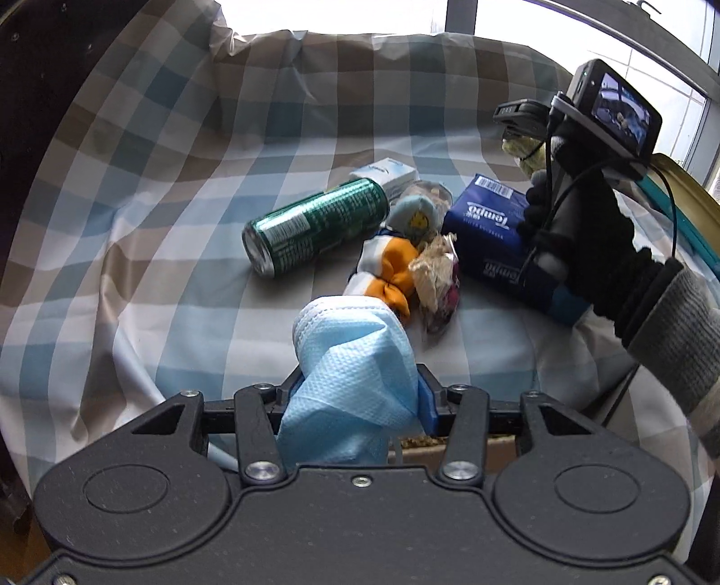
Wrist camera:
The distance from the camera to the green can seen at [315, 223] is 28.7 centimeters.
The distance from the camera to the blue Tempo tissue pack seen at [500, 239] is 26.8 centimeters.
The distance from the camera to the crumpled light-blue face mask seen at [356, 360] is 10.8 centimeters.
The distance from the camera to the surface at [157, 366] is 23.2 centimeters.
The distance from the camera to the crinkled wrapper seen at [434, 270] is 23.2 centimeters.
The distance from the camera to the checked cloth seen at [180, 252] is 32.3 centimeters.
